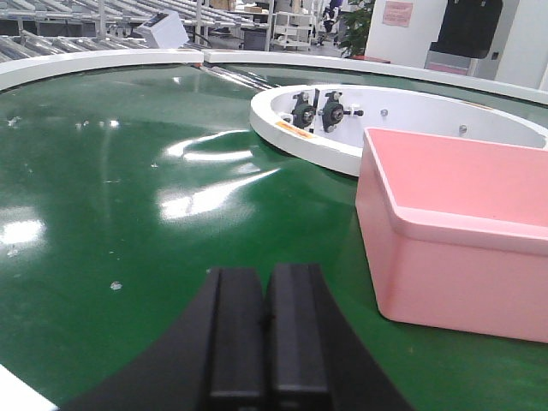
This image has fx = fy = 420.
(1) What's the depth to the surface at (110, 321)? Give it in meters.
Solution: 0.318 meters
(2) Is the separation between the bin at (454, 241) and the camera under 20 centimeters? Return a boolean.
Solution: false
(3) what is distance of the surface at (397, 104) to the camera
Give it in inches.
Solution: 44.3 inches
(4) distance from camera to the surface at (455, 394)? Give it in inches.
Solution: 11.5 inches
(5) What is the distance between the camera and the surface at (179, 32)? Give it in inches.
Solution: 70.9 inches
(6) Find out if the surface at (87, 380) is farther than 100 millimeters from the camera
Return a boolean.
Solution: true
